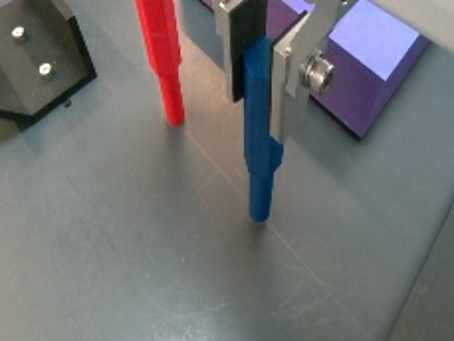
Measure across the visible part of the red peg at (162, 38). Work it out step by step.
Physical size ~ 2.1 cm
Endpoints: (145, 42), (178, 36)
Apparent size = sqrt((178 - 145)**2 + (42 - 36)**2) = 34 px
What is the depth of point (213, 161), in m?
0.24
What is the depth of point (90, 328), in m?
0.19
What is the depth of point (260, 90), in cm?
14.0
